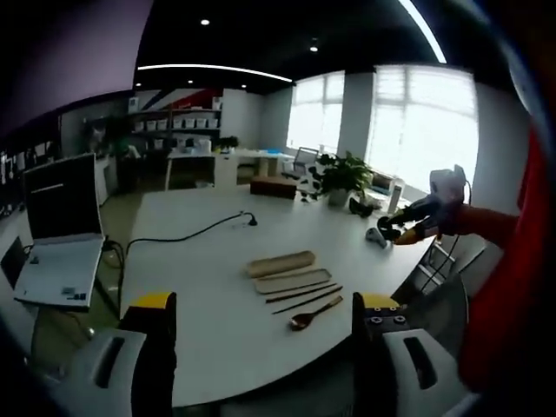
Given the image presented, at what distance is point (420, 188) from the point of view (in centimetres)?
195.2

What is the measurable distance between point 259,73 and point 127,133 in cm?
366.1

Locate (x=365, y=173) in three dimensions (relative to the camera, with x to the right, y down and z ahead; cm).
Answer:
(61.8, -24.6, 109.9)

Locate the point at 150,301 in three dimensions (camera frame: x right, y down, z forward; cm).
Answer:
(-7.2, 5.4, 8.1)

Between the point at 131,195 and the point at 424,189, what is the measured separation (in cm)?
526.0

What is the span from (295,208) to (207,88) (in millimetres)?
5844

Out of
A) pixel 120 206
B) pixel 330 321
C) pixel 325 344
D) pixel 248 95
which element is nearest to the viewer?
pixel 325 344

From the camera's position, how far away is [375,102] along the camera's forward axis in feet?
7.73

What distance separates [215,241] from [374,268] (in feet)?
2.01

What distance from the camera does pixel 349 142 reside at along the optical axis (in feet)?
9.79

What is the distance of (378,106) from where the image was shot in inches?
92.09

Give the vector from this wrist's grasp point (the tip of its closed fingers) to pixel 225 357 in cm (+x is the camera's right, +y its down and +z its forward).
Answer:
(-9.3, 24.6, 14.9)

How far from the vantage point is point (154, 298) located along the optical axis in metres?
0.09

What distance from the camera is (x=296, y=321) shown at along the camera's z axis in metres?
0.37

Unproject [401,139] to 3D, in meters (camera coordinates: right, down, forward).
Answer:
(1.936, -1.061, 2.102)

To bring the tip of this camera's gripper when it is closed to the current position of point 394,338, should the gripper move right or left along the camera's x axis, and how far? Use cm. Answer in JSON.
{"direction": "right", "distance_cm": 5.8}

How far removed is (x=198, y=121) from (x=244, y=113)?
1.55 meters

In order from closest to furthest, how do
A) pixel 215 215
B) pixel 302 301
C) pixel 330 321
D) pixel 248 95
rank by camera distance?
pixel 330 321 → pixel 302 301 → pixel 215 215 → pixel 248 95

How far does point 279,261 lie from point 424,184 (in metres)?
2.50

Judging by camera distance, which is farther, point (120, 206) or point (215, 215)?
point (120, 206)

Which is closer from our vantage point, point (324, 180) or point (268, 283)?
point (268, 283)

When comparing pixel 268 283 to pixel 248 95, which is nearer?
pixel 268 283

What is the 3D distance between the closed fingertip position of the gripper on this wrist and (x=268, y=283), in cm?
40.5

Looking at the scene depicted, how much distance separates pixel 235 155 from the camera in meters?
3.11

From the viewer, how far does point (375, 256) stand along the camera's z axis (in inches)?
26.03

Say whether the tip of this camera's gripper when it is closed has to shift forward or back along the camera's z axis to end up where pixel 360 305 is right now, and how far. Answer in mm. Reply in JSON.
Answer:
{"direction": "back", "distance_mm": 37}

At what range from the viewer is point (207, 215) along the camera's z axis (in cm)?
84.8
